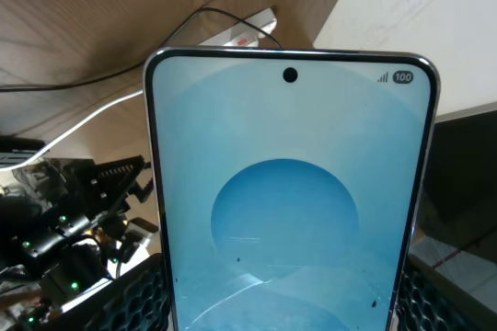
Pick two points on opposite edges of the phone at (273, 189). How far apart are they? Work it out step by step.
Actual span: about 7.0 cm
Endpoints: (156, 189), (419, 189)
Span in pixels = 419 - 156 = 263 px
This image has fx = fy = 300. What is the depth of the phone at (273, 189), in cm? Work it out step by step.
Depth = focal length * actual span / span in pixels = 300 * 7.0 / 263 = 8.0 cm
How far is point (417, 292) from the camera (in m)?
0.079
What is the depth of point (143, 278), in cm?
7.9
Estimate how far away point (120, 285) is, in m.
0.071
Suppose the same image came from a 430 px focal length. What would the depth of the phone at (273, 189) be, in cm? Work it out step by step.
Depth = focal length * actual span / span in pixels = 430 * 7.0 / 263 = 11.4 cm
